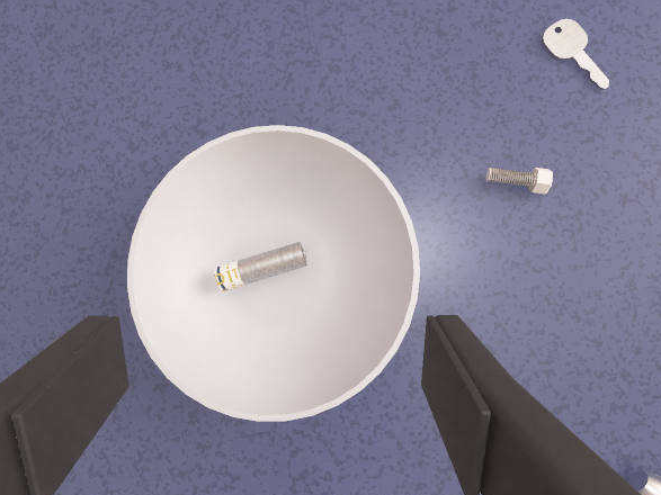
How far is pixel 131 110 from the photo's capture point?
274 millimetres

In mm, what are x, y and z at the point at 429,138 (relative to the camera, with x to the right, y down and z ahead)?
(58, -64, 257)

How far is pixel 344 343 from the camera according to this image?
0.763 ft

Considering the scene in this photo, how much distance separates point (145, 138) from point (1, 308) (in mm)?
137

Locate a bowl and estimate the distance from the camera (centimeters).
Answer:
(286, 316), 24.6 centimeters

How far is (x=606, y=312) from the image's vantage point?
237 mm

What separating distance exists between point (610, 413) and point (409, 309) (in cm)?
12.6

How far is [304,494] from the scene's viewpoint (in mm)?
236

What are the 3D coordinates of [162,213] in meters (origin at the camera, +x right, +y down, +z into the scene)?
(-0.090, -0.018, 0.232)

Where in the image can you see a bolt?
(533, 179)

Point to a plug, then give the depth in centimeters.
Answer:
(659, 494), 20.8 centimeters

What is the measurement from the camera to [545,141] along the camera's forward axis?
0.25 meters

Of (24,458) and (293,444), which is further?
(293,444)

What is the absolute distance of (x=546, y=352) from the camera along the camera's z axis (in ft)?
0.78

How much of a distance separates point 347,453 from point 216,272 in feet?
0.40

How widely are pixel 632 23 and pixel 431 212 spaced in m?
0.16

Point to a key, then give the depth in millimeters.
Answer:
(572, 48), 255 millimeters

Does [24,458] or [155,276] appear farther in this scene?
[155,276]

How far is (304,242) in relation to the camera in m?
0.25

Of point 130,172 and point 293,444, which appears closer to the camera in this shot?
point 293,444

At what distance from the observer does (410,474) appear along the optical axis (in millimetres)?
234

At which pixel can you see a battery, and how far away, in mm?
(260, 267), 236 mm
